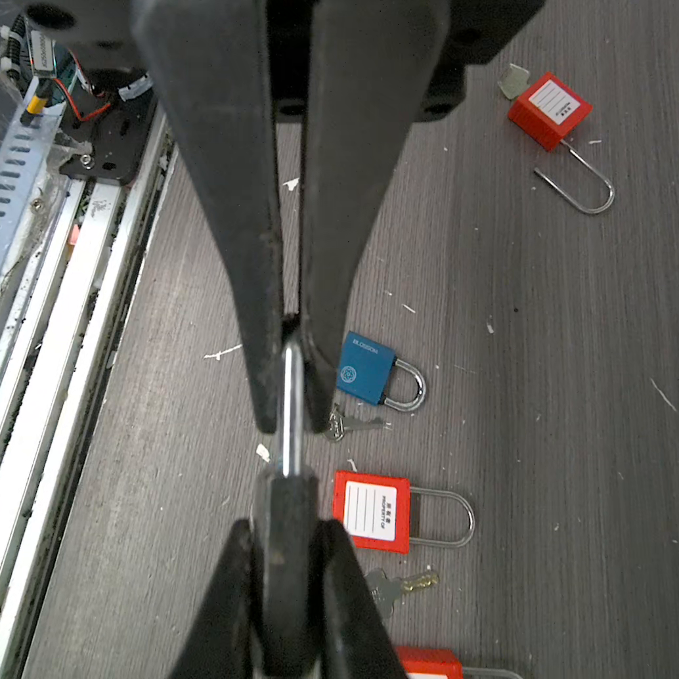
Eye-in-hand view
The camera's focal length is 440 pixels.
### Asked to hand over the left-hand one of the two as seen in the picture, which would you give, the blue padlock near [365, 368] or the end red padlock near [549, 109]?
the blue padlock

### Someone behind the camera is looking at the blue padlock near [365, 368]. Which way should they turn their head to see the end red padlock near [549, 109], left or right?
right

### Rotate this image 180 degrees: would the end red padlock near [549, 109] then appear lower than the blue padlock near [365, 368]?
yes

